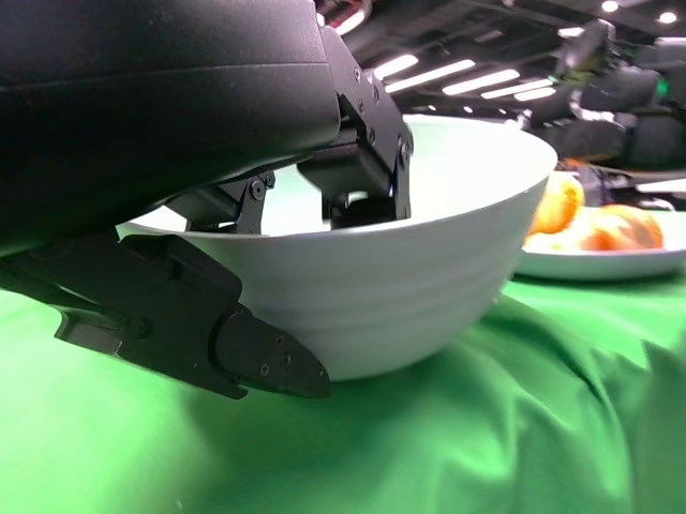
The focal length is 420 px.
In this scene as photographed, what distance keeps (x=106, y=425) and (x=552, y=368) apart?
194 millimetres

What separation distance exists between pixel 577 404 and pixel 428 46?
6254 mm

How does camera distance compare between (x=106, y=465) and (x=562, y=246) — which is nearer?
(x=106, y=465)

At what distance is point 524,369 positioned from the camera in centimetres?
19.0

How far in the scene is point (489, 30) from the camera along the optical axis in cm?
541.2

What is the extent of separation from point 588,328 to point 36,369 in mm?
303

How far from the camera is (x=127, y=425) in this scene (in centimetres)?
16.9

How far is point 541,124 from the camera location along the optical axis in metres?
2.10

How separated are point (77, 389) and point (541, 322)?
237 mm

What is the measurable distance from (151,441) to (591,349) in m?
0.19

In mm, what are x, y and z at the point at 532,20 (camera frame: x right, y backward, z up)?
(2242, -5103, 2922)

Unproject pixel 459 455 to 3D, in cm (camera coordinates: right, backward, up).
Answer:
(3.7, -13.9, -6.6)

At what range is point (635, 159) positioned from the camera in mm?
281

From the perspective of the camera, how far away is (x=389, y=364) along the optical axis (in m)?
0.16

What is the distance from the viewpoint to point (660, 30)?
5103 mm

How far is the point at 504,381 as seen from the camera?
178mm

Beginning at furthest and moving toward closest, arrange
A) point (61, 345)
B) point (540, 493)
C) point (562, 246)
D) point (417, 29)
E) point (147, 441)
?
1. point (417, 29)
2. point (562, 246)
3. point (61, 345)
4. point (147, 441)
5. point (540, 493)

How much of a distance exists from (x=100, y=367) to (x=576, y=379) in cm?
23.9

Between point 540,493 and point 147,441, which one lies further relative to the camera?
point 147,441

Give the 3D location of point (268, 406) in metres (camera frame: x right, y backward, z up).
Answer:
(-0.035, -0.177, -0.063)

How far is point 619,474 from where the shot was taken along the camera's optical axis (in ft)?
0.47

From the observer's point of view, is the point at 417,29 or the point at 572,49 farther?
the point at 417,29

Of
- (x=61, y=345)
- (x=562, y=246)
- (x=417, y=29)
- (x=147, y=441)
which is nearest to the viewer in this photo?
(x=147, y=441)
